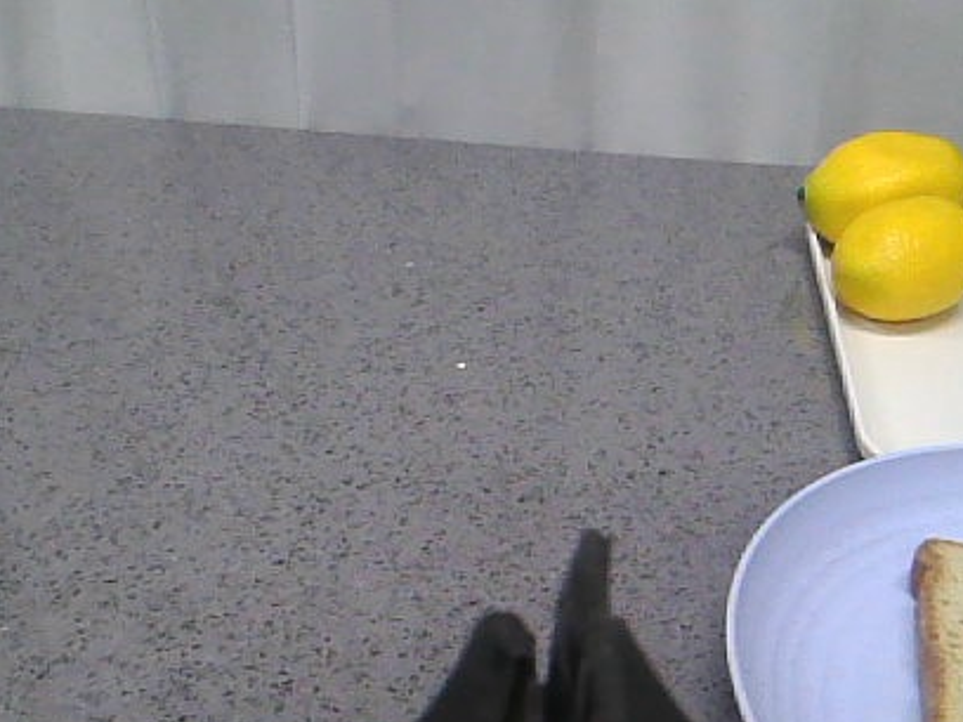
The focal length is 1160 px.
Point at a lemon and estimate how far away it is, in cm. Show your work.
Position in the image: (905, 263)
Edge pixels: (906, 199), (906, 319)
Apparent size = 319 - 199 = 120 px
True size ≈ 5.4 cm
Depth = focal length · true size / apparent size = 1160 · 5.4 / 120 = 52.2 cm
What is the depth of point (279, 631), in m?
0.363
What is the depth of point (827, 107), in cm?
70.0
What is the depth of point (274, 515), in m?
0.411
